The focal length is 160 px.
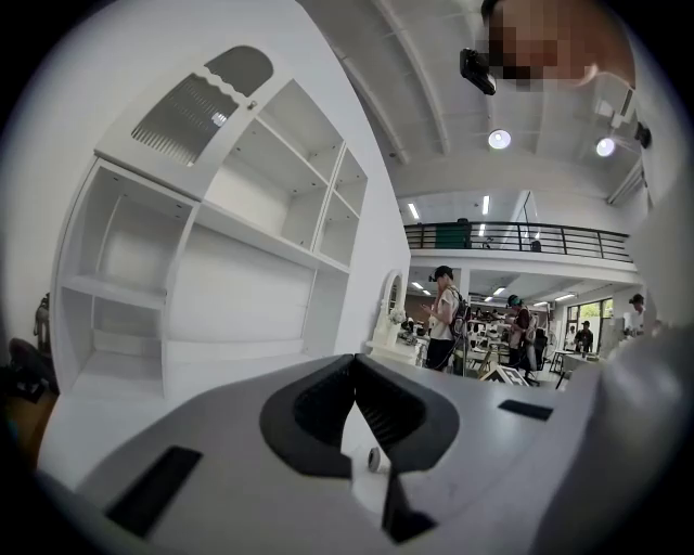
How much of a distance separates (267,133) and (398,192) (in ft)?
17.149

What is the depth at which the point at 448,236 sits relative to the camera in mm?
3858

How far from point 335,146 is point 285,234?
0.530 m

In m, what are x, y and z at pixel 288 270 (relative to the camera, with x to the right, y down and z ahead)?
(-0.327, -0.024, 0.835)

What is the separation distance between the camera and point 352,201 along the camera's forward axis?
949 millimetres

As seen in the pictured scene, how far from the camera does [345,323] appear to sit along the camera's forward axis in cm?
121.2

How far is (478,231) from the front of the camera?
3.608m

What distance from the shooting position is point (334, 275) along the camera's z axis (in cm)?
89.8

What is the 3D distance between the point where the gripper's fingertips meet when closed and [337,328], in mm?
741

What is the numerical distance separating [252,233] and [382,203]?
1468 mm

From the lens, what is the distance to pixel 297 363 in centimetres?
73.1

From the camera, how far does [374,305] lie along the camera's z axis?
161.3 cm

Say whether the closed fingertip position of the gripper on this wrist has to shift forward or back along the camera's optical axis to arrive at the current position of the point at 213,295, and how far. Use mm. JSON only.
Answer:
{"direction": "forward", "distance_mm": 422}

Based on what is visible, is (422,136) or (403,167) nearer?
(422,136)

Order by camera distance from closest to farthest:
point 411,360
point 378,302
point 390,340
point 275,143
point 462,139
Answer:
point 275,143, point 411,360, point 390,340, point 378,302, point 462,139

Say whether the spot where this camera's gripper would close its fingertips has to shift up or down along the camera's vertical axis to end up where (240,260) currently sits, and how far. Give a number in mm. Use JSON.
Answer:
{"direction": "up", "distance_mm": 114}

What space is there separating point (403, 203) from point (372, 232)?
181.42 inches

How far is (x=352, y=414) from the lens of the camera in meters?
0.427

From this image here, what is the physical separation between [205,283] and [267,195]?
1.502 feet

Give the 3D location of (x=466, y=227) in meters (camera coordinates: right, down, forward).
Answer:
(3.036, -1.255, 3.675)

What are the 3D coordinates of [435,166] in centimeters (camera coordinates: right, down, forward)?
(264.6, -340.6, 423.6)

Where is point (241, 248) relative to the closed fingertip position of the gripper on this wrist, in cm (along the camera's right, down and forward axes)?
(-47.5, -16.5, 50.9)

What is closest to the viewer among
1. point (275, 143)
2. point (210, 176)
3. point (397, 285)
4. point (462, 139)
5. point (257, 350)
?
point (210, 176)

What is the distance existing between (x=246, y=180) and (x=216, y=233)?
25.5cm

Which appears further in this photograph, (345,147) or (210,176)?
(345,147)

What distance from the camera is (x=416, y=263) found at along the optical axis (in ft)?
13.360

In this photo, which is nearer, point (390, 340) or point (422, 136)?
point (390, 340)
